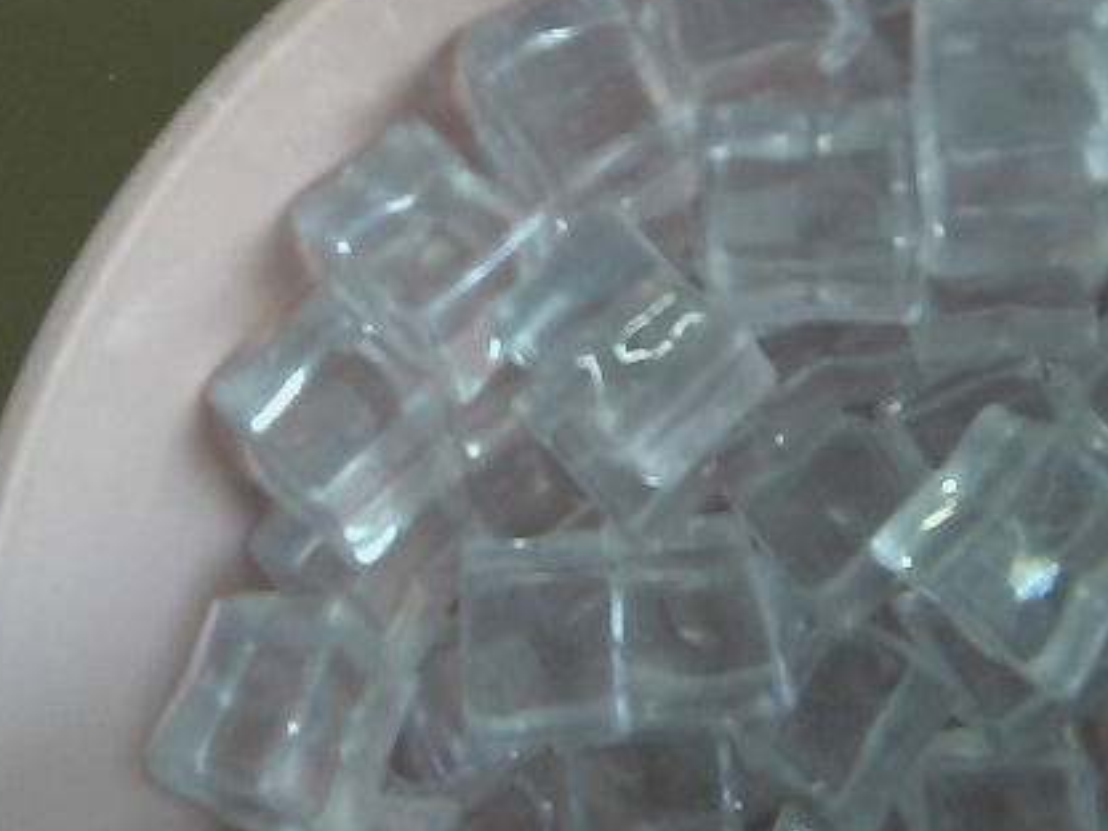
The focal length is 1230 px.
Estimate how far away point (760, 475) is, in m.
0.149
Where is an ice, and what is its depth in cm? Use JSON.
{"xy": [643, 376], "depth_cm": 13.9}
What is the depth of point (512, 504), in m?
0.150
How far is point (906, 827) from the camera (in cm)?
15.6
